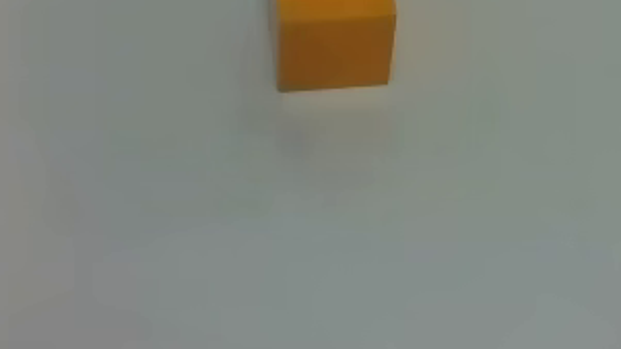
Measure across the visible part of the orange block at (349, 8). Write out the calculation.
Real size: about 4.0 cm
Opposite edges: (274, 12), (395, 6)
Size in pixels = sqrt((395 - 274)^2 + (12 - 6)^2) = 121 px
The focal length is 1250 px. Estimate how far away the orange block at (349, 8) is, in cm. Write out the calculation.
Distance from the camera = focal length * real size / size in pixels = 1250 * 4.0 / 121 = 41.3 cm
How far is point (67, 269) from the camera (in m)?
0.39
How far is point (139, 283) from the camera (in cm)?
39.2
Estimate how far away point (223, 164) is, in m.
0.42
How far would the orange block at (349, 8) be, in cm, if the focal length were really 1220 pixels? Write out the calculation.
Distance from the camera = focal length * real size / size in pixels = 1220 * 4.0 / 121 = 40.3 cm
